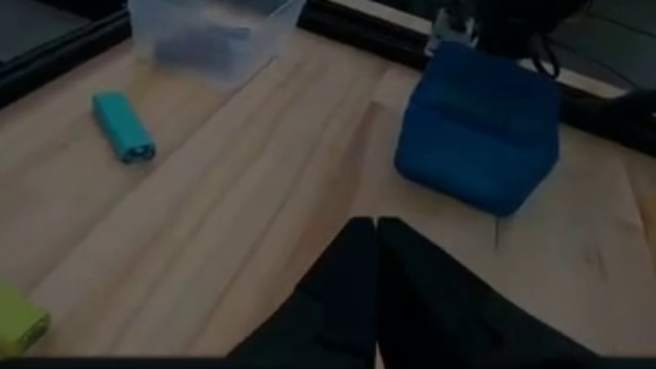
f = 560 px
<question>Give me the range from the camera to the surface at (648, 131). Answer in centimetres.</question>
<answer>64.1 cm</answer>
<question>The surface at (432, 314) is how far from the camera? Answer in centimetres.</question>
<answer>6.8 cm</answer>
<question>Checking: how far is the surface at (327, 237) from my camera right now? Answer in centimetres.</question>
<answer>40.1 cm</answer>
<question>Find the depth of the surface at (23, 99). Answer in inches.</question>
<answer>17.1 in</answer>
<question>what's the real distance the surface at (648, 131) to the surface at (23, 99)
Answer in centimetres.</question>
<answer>64.5 cm</answer>
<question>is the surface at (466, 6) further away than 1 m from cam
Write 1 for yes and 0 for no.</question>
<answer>0</answer>
